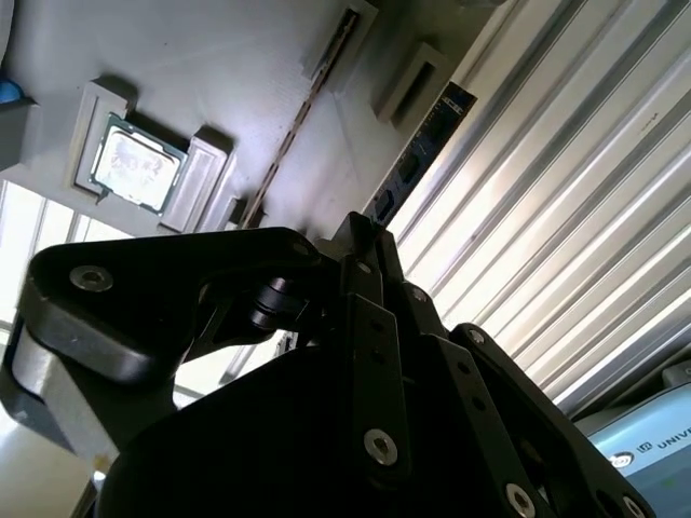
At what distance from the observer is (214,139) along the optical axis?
201mm

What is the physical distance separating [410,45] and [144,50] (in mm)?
117

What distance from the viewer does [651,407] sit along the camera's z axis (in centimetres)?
26.8

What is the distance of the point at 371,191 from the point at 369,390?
0.528 feet

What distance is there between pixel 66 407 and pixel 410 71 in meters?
0.16

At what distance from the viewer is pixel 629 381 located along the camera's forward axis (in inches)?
12.01

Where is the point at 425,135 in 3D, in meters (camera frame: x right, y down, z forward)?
(0.027, -0.041, 0.141)

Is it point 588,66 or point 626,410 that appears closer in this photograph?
point 588,66

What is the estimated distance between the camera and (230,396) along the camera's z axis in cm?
7.1

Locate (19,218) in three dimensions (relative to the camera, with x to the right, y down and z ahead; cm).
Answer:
(-17.8, -2.2, 23.1)

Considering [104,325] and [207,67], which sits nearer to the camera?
[104,325]

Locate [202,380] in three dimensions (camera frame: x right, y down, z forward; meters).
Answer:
(-0.100, 0.086, 0.300)

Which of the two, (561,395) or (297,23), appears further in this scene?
(561,395)

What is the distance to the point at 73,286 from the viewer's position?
0.07 meters

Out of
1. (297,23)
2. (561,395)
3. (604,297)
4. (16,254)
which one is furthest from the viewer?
(561,395)

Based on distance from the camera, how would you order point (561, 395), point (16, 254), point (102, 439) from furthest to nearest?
1. point (561, 395)
2. point (16, 254)
3. point (102, 439)

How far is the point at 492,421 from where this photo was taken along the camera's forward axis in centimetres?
7.8

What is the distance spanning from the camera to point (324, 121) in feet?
0.66

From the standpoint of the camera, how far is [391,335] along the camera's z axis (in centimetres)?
9.0

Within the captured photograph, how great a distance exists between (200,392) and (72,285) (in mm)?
259

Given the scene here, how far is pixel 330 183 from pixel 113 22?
0.384 feet

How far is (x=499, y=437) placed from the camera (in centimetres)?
7.4

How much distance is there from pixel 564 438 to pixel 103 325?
9.0 centimetres
